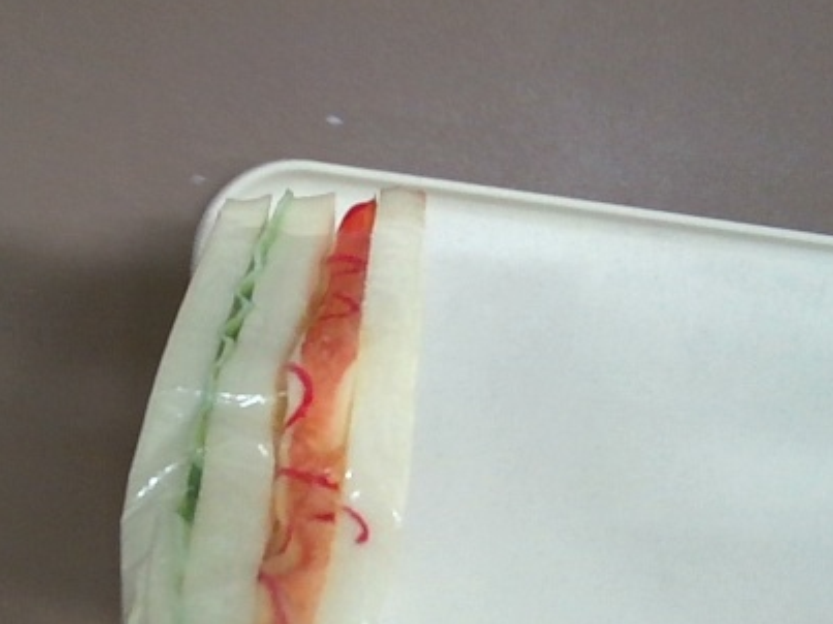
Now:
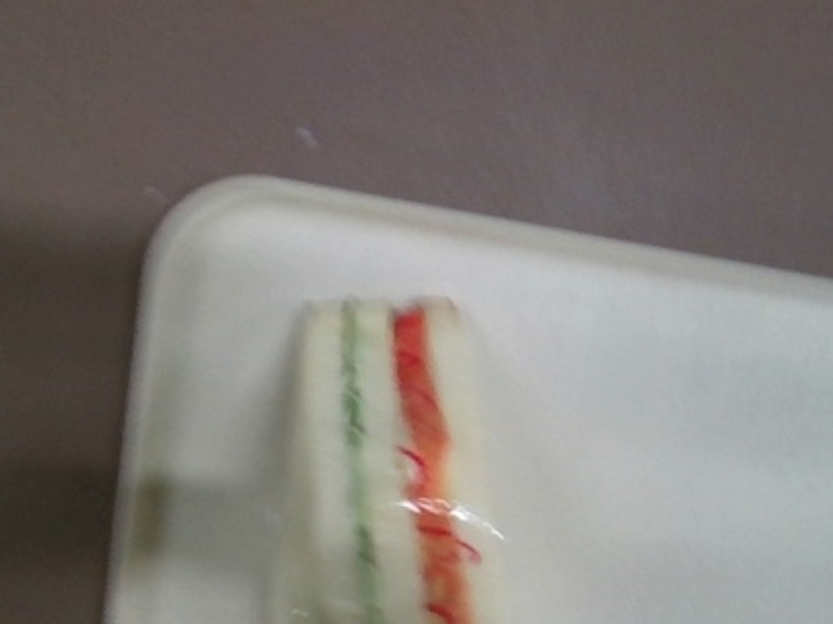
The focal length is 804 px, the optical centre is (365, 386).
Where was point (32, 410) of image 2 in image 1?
[97, 381]
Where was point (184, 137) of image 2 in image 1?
[226, 128]
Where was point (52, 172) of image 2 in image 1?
[109, 165]
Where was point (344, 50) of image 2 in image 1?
[366, 43]
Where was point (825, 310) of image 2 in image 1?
[819, 263]
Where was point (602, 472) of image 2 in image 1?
[617, 420]
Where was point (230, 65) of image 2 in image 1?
[264, 61]
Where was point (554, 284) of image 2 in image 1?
[566, 248]
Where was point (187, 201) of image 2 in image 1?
[229, 186]
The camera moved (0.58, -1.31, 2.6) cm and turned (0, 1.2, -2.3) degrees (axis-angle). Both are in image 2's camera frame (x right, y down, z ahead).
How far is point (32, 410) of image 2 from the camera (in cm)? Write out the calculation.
Same point in image 1: (97, 381)
Lens distortion: small
With the camera's turn undone = (97, 381) rotated by (0, -1.2, 2.3) degrees = (79, 370)
Shift in x = 79 - 32 = 47 px
Pixels from centre = 79 - 365 = -286 px
Depth = (focal length × move right - pixels from centre × move ahead) / shift = (804 × 0.58 - (-286) × 2.6) / 47 = (466.32 - (-743.6)) / 47 = 1209.92 / 47 = 25.7 cm
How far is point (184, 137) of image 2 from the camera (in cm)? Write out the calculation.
Same point in image 1: (226, 128)
Lens distortion: small
With the camera's turn undone = (226, 128) rotated by (0, -1.2, 2.3) degrees = (219, 121)
Shift in x = 219 - 184 = 35 px
Pixels from centre = 219 - 365 = -146 px
Depth = (focal length × move right - pixels from centre × move ahead) / shift = (804 × 0.58 - (-146) × 2.6) / 35 = (466.32 - (-379.6)) / 35 = 845.92 / 35 = 24.2 cm
